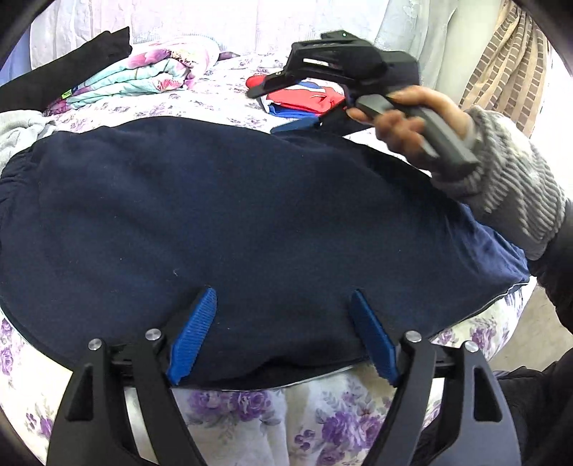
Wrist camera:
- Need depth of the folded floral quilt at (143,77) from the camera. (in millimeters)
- 294 millimeters
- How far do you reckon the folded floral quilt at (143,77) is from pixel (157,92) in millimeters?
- 53 millimeters
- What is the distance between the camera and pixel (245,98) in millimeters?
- 399 millimeters
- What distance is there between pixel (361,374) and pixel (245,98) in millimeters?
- 493 millimeters
